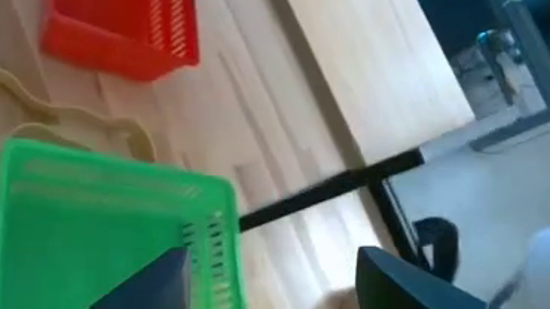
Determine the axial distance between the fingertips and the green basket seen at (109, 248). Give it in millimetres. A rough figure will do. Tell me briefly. Approx. 191 millimeters.
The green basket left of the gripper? yes
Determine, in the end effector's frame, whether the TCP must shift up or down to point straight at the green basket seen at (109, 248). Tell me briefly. Shift down.
